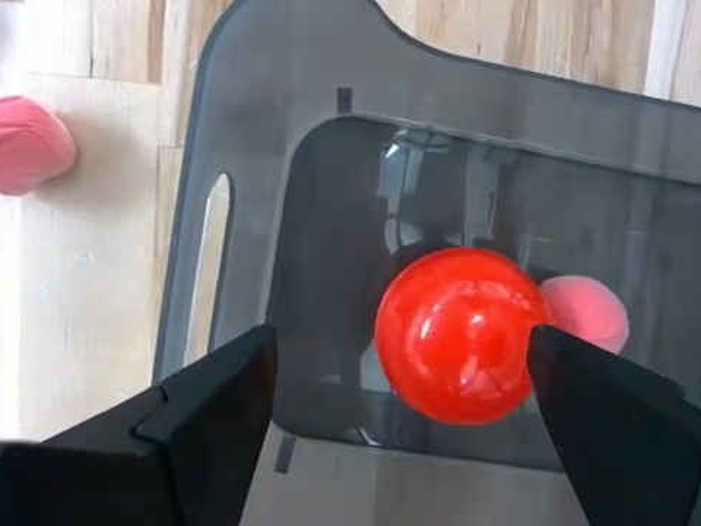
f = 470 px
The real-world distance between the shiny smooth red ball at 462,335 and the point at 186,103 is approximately 12.6 cm.
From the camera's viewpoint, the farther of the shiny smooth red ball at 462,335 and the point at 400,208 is the point at 400,208.
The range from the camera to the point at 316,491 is 18.4 cm.
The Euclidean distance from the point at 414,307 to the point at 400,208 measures 5.0 cm.
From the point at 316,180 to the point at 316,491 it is 12.0 cm.
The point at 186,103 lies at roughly 17.2 cm from the camera.
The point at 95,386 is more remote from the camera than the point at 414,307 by 4.0 cm.
